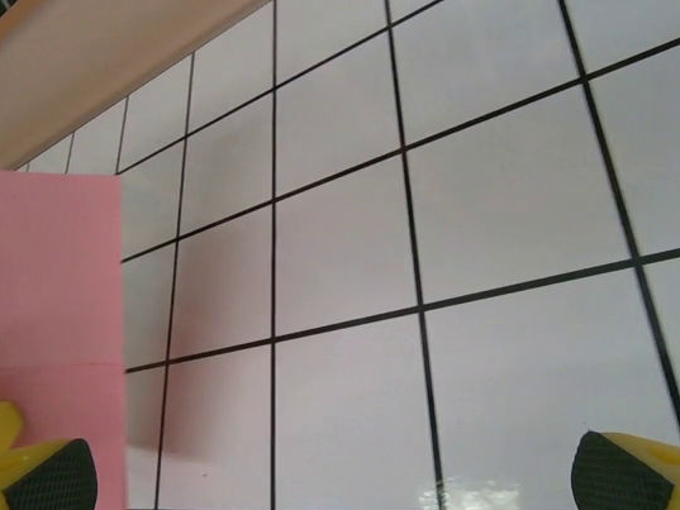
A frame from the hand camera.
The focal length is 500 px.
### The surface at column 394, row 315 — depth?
10.6 in

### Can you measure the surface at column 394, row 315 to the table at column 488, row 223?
2.7 in

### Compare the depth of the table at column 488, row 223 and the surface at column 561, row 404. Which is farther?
the table at column 488, row 223

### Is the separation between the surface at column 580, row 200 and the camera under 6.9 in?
no

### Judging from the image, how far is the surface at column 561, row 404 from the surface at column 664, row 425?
1.4 in

